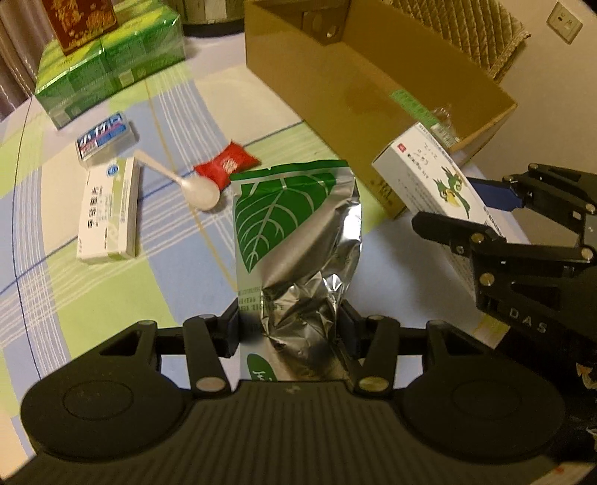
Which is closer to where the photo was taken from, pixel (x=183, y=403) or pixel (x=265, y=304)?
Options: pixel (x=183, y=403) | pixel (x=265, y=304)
pixel (x=183, y=403)
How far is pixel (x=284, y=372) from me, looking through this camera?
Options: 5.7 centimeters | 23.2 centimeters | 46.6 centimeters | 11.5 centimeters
11.5 centimeters
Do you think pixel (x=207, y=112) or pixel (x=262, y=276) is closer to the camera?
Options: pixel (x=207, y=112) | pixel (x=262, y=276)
pixel (x=262, y=276)
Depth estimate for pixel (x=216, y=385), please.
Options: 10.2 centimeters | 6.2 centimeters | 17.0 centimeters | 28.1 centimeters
6.2 centimeters
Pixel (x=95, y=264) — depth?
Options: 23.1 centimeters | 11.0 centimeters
23.1 centimeters
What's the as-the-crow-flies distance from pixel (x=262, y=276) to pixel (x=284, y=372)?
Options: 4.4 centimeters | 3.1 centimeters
4.4 centimeters
